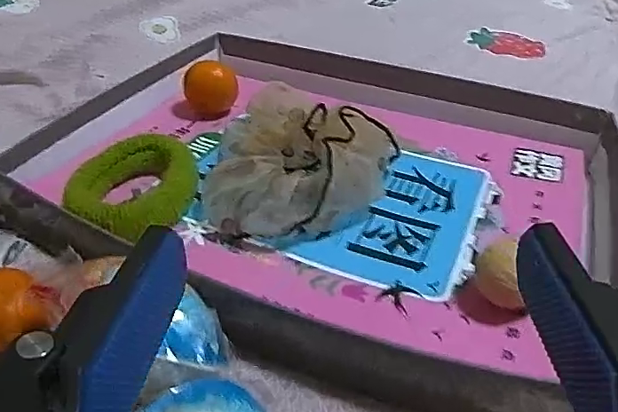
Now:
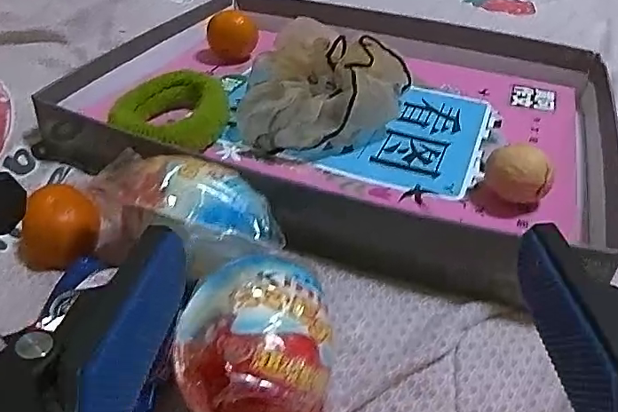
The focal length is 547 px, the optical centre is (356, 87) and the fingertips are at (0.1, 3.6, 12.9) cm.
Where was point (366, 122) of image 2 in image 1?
[345, 202]
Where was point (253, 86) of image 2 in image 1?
[224, 157]
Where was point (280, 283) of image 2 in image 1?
out of view
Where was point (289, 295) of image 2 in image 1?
out of view
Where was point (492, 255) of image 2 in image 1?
[470, 384]
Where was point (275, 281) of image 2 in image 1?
out of view
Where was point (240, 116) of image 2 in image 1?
[206, 192]
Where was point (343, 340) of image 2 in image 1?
out of view
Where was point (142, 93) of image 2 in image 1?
[106, 160]
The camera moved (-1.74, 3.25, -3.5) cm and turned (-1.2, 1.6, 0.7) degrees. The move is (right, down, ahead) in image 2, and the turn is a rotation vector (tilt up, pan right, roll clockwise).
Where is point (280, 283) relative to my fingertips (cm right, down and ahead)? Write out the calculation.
Same point in image 1: out of view, so can't triangulate
Depth ≈ 16.4 cm
Right of the camera ≈ -2.4 cm
Down from the camera ≈ 6.2 cm
From the fingertips = (right, down, depth) - fingertips = (-2.4, 6.2, 16.4) - (0.1, 3.6, 12.9) = (-2.5, 2.6, 3.5) cm
Between the fingers? no
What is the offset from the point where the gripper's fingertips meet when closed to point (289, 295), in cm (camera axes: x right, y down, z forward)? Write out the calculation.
Same point in image 1: out of view, so can't triangulate
Depth ≈ 16.0 cm
Right of the camera ≈ -2.0 cm
Down from the camera ≈ 6.4 cm
From the fingertips = (right, down, depth) - fingertips = (-2.0, 6.4, 16.0) - (0.1, 3.6, 12.9) = (-2.1, 2.8, 3.1) cm
Between the fingers? no
